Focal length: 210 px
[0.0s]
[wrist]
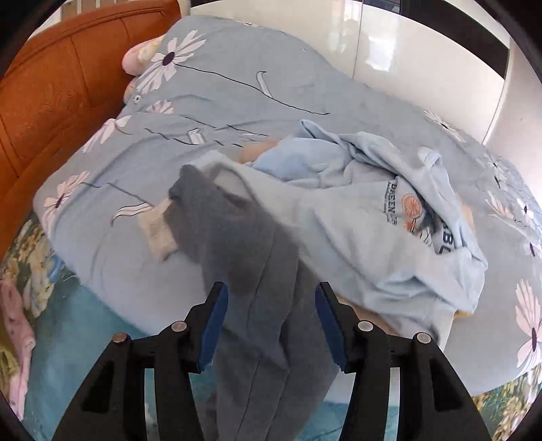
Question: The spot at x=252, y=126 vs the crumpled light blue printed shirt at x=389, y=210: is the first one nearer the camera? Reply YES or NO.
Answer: NO

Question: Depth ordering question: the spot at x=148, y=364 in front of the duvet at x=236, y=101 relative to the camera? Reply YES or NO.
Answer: YES

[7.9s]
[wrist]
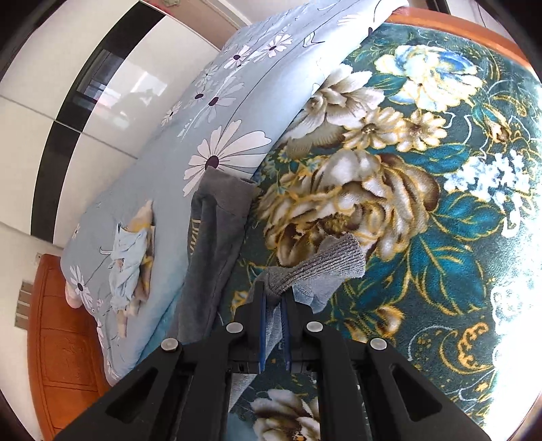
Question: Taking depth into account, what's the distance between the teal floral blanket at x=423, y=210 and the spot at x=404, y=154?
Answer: about 3.1 in

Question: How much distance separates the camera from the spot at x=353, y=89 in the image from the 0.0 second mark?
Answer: about 23.5 in

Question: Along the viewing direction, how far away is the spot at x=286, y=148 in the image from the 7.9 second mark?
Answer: about 13.1 in

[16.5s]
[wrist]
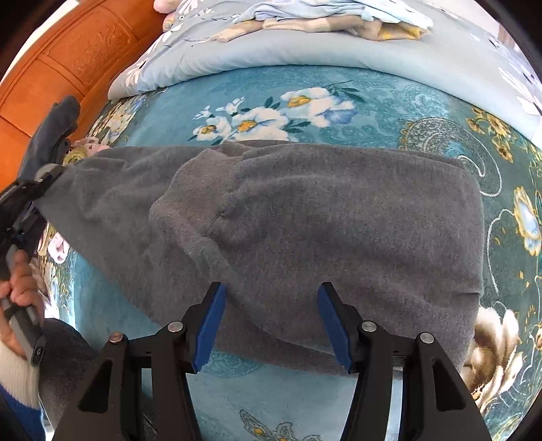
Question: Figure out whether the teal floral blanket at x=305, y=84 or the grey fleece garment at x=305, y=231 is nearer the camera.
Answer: the grey fleece garment

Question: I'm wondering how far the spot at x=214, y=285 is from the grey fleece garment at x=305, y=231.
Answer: about 2.6 in

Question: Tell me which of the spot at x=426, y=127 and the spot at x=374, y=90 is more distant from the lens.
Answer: the spot at x=374, y=90

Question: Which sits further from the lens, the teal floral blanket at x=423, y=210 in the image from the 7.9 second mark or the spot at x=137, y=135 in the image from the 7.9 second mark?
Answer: the spot at x=137, y=135 in the image from the 7.9 second mark

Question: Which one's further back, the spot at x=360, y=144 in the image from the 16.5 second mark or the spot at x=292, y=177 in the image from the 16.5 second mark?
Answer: the spot at x=360, y=144 in the image from the 16.5 second mark

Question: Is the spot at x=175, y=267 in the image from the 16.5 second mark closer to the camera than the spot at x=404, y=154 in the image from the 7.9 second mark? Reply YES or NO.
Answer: YES

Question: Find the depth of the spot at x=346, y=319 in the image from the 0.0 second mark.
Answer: about 3.1 in

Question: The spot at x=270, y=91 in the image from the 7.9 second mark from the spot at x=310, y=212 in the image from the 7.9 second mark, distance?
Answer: about 9.4 in

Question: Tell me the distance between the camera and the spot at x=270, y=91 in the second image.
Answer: about 12.4 in

